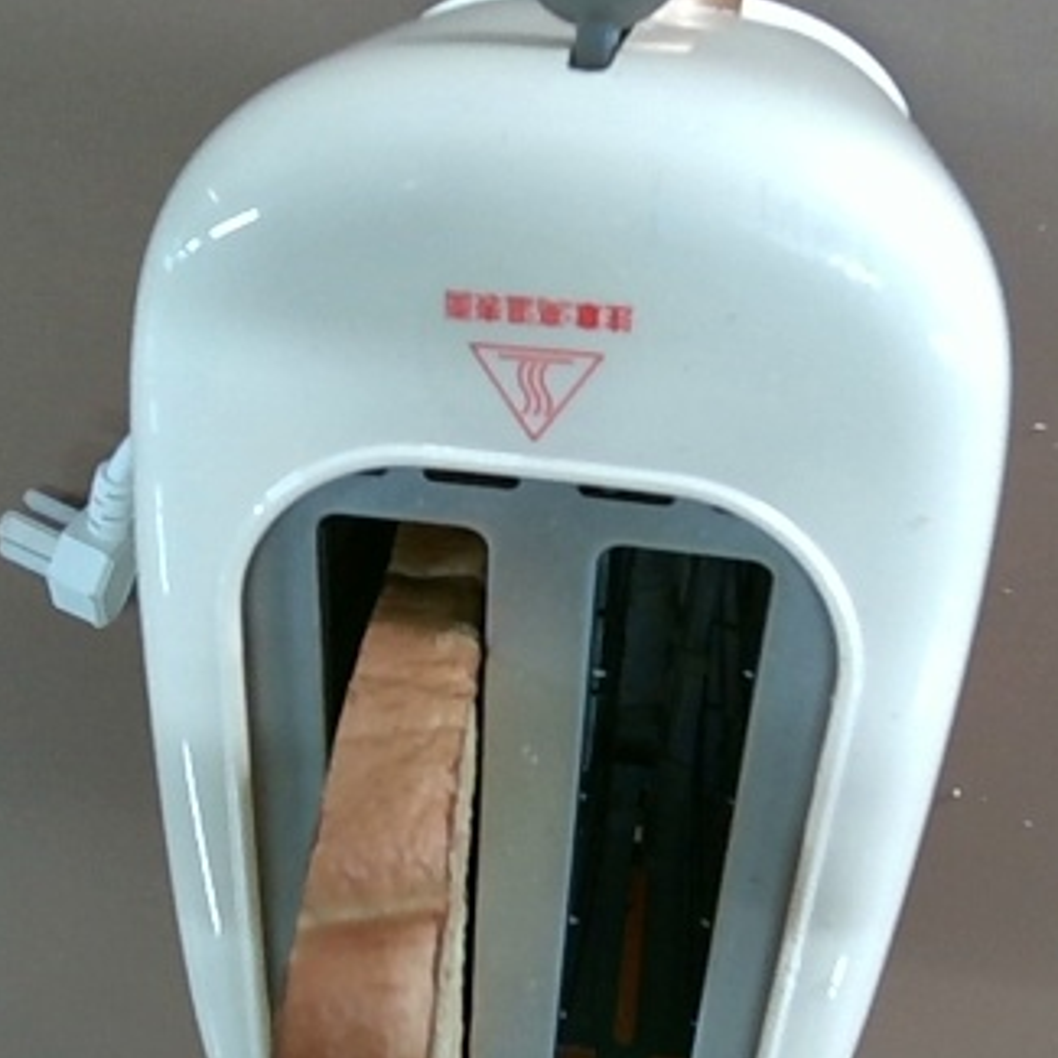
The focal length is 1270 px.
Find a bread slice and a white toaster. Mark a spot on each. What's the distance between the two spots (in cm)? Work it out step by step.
Bread slice: at (385, 974), depth ≈ 15.0 cm
White toaster: at (571, 356), depth ≈ 16.3 cm
Gap in the image plane ≈ 8.0 cm
Depth gap = 16.3 − 15.0 = 1.3 cm
Straight-line distance = √(gap in the image plane² + depth gap²) = √(8.0² + 1.3²) = 8.1 cm
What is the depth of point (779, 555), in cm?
17.8
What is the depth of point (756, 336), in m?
0.159
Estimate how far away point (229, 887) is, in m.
0.216
